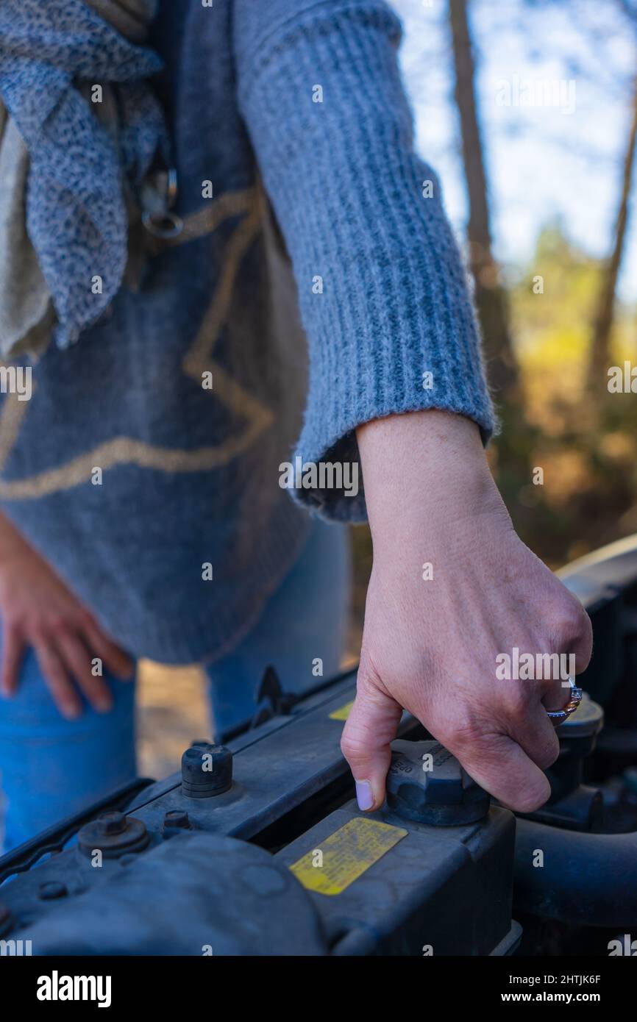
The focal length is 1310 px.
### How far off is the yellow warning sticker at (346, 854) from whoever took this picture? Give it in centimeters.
57.1 centimeters

